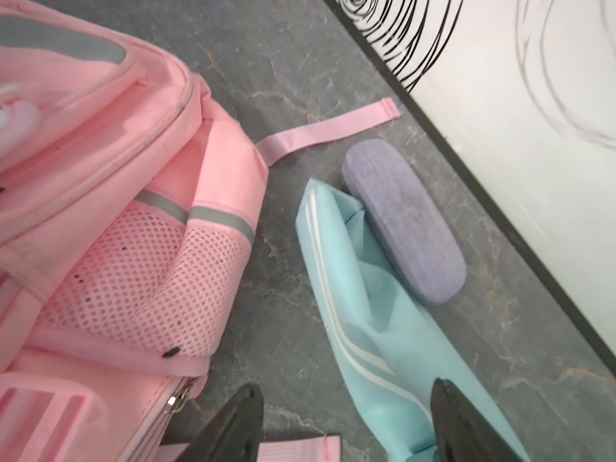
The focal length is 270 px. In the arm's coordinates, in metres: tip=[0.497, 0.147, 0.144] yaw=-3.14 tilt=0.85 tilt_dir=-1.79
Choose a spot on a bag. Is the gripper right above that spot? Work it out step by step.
Bag: at (117, 173)
Where the gripper would land: (302, 367)
Gap right in the picture ≈ -0.108 m
Gap up in the picture ≈ 0.092 m
Picture right, in the arm's axes = (cos(yaw), sin(yaw)) = (cos(-3.14), sin(-3.14)) = (-1.000, -0.002)
Picture up, in the arm's axes = (-sin(yaw), cos(yaw)) = (0.002, -1.000)
Move = gap right · picture right + gap up · picture up = -0.108 · (-1.000, -0.002) + 0.092 · (0.002, -1.000) = (0.108, -0.092) m
Target = tip + move = (0.497, 0.147) + (0.108, -0.092) = (0.605, 0.055) m
Length of the move = √(0.108² + (-0.092)²) = 0.142 m
Lined up (within 0.02 m)? 0.142 ≥ 0.02, so no
